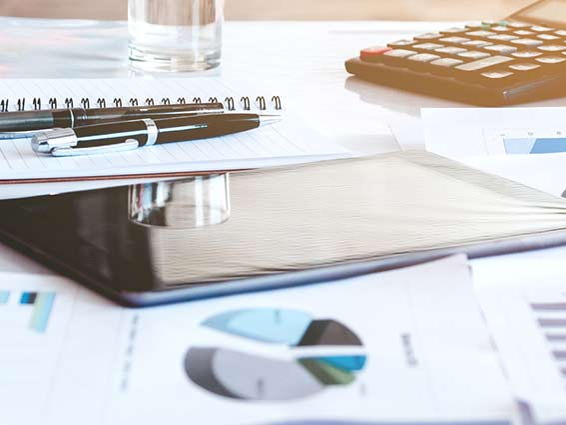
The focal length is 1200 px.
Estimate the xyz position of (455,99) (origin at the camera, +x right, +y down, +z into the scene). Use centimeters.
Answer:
(12, -8, 85)

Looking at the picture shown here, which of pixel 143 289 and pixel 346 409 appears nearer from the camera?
pixel 346 409

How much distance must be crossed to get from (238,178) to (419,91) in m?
0.29

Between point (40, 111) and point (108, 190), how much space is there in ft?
0.54

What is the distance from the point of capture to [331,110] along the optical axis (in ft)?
2.73

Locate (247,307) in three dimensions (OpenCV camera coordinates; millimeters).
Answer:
(-14, 37, 472)

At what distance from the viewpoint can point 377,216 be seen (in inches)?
22.0

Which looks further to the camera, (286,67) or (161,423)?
(286,67)

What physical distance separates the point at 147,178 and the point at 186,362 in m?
0.26

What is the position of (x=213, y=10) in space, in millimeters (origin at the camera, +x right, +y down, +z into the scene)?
(-54, -156, 927)

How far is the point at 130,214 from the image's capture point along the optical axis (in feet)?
1.81

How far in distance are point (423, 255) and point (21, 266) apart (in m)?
0.17

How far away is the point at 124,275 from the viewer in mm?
481

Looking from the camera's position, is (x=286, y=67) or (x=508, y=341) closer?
(x=508, y=341)

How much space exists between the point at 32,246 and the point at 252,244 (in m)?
0.10

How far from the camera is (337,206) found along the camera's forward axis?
576 millimetres

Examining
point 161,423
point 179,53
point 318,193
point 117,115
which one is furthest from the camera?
point 179,53

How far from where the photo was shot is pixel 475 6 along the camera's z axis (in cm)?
309

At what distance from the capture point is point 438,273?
1.64 feet

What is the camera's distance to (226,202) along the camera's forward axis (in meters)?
0.58

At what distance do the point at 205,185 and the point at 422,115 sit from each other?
0.21 metres

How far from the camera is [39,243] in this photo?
52 cm

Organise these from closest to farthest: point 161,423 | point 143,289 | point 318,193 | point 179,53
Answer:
point 161,423 → point 143,289 → point 318,193 → point 179,53
